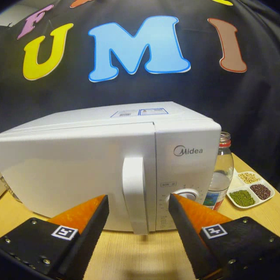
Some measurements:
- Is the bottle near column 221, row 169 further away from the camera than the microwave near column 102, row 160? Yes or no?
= yes
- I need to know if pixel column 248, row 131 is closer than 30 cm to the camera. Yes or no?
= no
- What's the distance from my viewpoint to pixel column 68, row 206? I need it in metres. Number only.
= 0.182
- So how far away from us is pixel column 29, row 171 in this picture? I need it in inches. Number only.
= 6.2
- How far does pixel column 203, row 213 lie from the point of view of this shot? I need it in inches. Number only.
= 3.7
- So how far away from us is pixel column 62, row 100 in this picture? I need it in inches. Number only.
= 19.8
